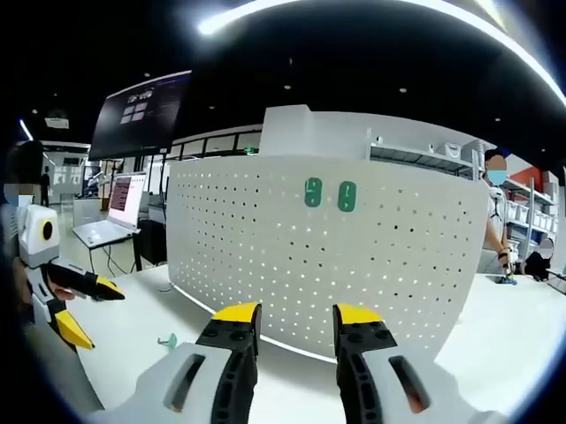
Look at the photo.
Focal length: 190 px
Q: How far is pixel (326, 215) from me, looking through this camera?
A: roughly 27.7cm
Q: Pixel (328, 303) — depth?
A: roughly 28.3cm
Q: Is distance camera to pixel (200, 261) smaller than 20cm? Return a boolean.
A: false
